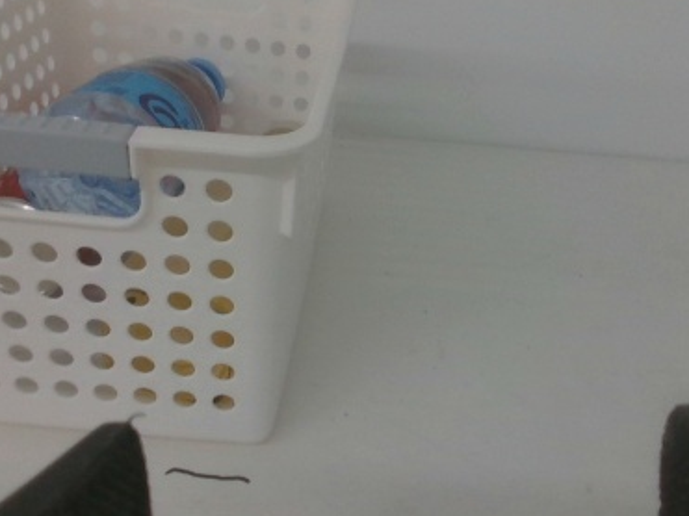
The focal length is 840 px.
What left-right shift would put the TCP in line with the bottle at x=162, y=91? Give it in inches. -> Left: 4.1 in
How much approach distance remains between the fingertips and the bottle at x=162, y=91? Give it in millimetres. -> Roughly 289 mm
